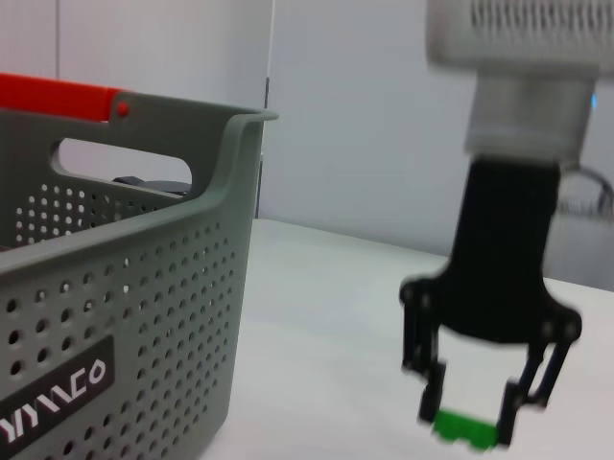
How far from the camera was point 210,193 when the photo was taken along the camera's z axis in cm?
26.6

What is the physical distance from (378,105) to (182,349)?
0.572 meters

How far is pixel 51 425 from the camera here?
0.652 feet

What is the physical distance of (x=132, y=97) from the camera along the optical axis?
14.84 inches

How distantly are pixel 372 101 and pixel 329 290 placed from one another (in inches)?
11.84

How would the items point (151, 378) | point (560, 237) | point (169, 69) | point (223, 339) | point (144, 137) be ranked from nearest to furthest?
point (151, 378) → point (223, 339) → point (144, 137) → point (169, 69) → point (560, 237)

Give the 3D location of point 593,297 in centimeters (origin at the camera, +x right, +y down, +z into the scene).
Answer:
(33.0, 7.3, 66.7)

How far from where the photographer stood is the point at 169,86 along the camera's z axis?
62.8cm

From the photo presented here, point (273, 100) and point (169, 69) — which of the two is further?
point (273, 100)

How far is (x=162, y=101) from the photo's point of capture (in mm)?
368

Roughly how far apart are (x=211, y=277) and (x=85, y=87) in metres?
0.183

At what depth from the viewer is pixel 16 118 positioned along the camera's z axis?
40.4 centimetres

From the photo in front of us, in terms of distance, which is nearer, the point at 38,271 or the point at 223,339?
the point at 38,271

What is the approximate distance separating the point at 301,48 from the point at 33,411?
2.236 ft

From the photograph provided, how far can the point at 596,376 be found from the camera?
1.570ft

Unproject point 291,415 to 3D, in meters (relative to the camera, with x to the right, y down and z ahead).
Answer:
(-0.006, 0.118, 0.379)

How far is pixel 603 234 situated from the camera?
726 mm

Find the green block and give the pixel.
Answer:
(465, 427)
